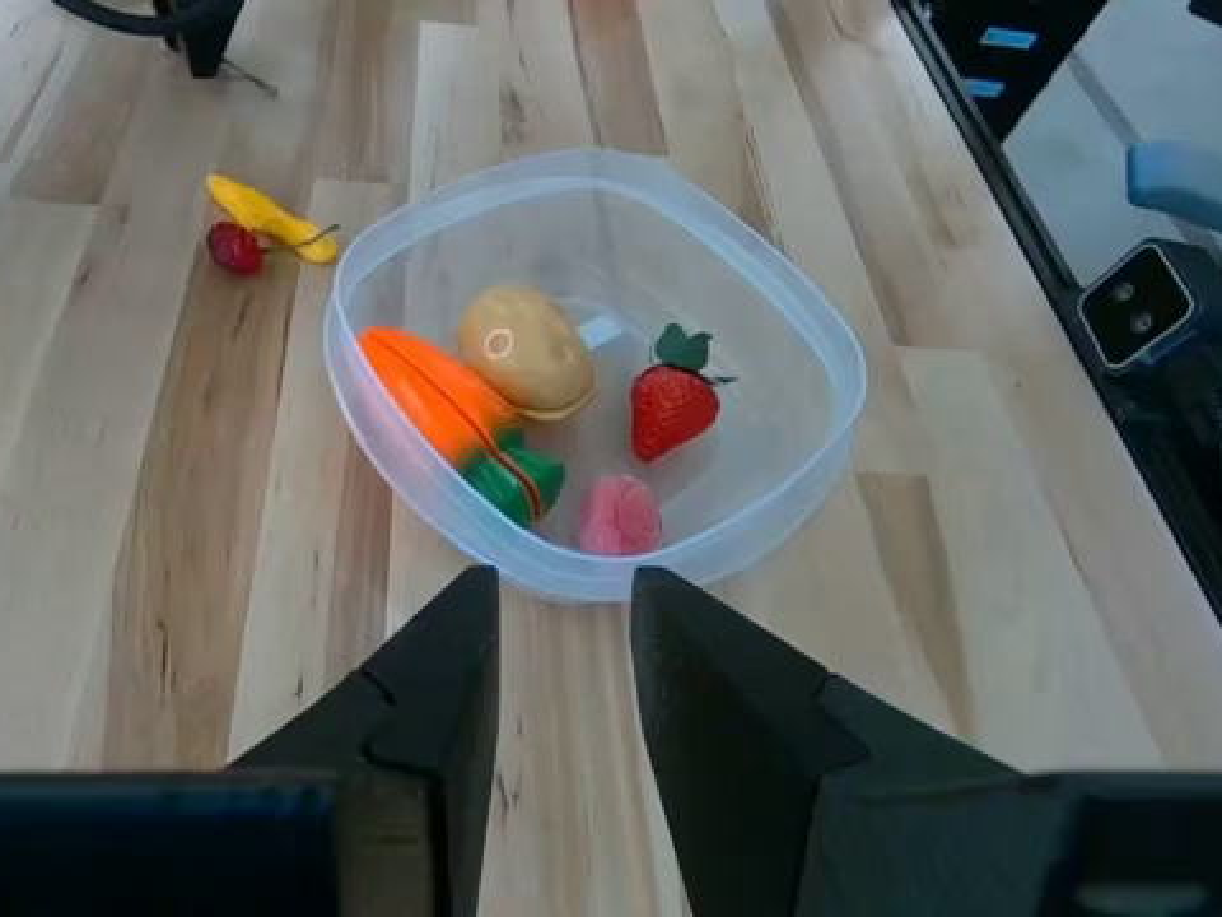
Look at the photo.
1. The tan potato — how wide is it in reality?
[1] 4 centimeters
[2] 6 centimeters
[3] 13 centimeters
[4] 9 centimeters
1
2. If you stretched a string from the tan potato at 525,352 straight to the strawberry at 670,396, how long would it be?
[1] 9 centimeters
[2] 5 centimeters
2
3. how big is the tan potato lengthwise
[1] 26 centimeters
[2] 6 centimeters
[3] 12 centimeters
2
